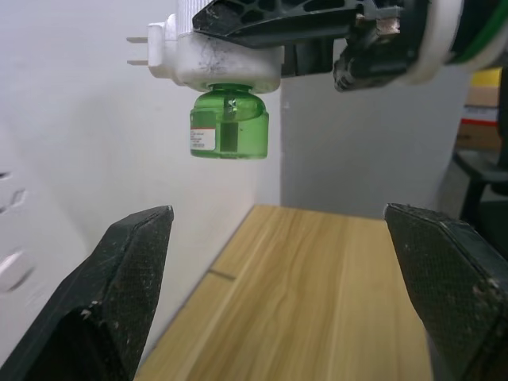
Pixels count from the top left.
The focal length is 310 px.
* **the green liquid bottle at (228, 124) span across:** 1.5 inches
